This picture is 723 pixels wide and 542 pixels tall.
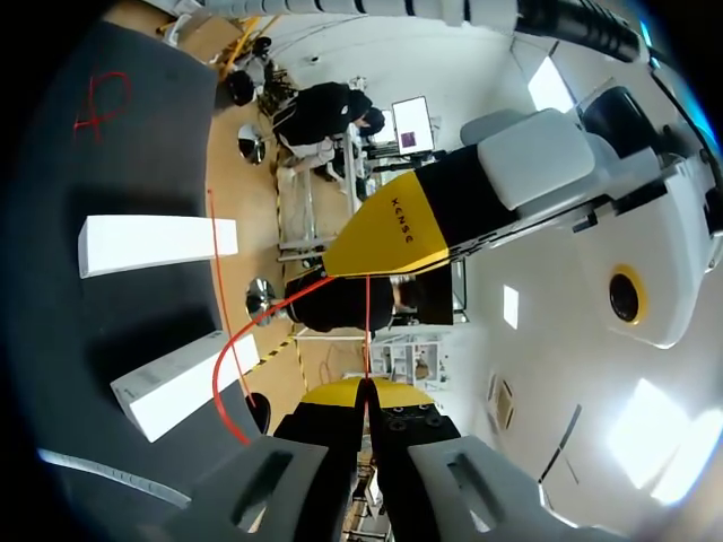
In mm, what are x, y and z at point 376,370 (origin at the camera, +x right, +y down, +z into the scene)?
(182, 1913, 4563)

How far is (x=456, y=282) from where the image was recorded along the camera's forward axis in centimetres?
601.3

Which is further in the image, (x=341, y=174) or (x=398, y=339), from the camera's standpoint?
(x=398, y=339)

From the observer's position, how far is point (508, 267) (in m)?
3.25

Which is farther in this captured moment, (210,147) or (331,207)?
(331,207)

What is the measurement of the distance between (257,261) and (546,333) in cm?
298.9

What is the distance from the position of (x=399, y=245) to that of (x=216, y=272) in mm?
1526

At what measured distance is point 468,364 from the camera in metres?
4.45

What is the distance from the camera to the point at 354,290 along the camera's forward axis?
1443 mm

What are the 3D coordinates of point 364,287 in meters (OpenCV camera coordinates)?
(-0.021, 0.066, 1.442)

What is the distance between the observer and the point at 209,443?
0.32 m

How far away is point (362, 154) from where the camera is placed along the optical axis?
1849 mm

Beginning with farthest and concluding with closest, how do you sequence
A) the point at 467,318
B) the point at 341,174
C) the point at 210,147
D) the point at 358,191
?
the point at 467,318 > the point at 341,174 > the point at 358,191 > the point at 210,147

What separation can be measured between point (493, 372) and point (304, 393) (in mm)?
3562

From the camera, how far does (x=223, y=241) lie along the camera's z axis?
0.34m

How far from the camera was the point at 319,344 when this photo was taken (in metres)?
2.66

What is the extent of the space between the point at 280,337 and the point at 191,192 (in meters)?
1.74

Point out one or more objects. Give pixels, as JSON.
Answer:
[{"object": "red tie", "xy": [216, 386]}]
